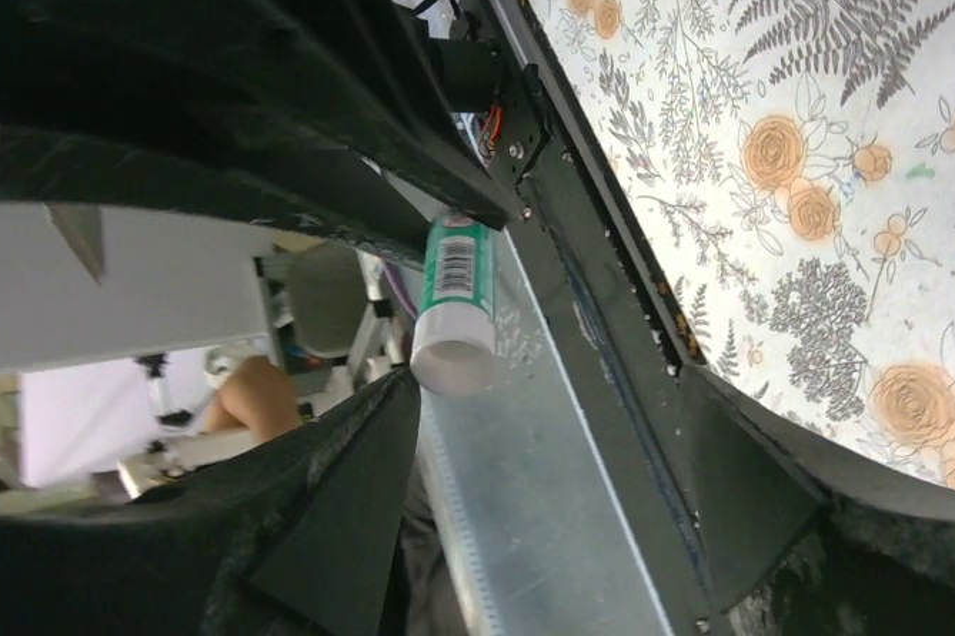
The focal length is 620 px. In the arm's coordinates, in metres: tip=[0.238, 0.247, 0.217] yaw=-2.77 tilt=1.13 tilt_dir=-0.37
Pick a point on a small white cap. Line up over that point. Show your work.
Small white cap: pixel (451, 364)
Where the gripper would land: (549, 376)
Error right in the picture ≈ -0.005 m
Error up in the picture ≈ 0.005 m
Picture right, in the arm's axes = (cos(yaw), sin(yaw)) = (cos(-2.77), sin(-2.77)) = (-0.932, -0.363)
Picture up, in the arm's axes = (-sin(yaw), cos(yaw)) = (0.363, -0.932)
Move = error right · picture right + error up · picture up = -0.005 · (-0.932, -0.363) + 0.005 · (0.363, -0.932) = (0.006, -0.003) m
New position = tip + move = (0.238, 0.247) + (0.006, -0.003) = (0.244, 0.244) m
Length of the move = √(0.006² + (-0.003)²) = 0.007 m
Lined up already (within 0.02 m)? 0.007 < 0.02, so yes
